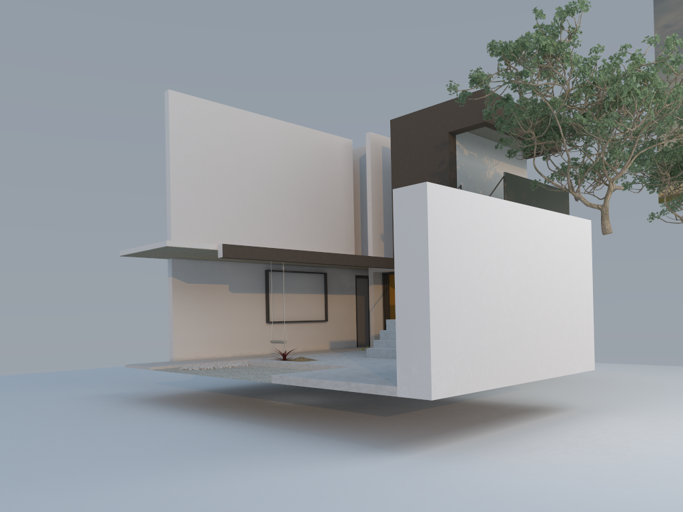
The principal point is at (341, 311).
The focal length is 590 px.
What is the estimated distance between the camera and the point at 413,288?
6497 mm

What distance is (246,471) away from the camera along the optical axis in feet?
19.8

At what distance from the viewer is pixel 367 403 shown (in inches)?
417

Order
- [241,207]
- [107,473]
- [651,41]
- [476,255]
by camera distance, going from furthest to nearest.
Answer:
[241,207] > [651,41] > [476,255] > [107,473]

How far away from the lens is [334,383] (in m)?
7.42

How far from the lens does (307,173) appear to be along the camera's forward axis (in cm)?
1528

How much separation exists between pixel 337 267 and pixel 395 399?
552cm

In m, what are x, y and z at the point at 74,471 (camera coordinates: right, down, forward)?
(-2.79, 1.67, 6.15)

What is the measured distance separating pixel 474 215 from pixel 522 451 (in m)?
2.78

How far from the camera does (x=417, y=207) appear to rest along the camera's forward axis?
6.45m

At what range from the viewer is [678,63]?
10.2m

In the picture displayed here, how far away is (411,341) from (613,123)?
19.8 ft

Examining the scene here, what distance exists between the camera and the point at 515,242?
7.63 meters

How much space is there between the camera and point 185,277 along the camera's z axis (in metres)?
12.8

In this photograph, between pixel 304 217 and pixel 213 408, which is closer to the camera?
pixel 213 408

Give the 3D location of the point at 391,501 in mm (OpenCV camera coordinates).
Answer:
(423, 1596, 4943)

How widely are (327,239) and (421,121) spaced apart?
3823mm

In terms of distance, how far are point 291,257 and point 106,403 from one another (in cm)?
464

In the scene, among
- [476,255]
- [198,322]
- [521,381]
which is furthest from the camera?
[198,322]

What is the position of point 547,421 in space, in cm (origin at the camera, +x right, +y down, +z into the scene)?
(297, 157, 847)

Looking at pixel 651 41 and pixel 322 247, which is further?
pixel 322 247

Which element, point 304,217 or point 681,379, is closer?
point 681,379

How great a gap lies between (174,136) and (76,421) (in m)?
6.48
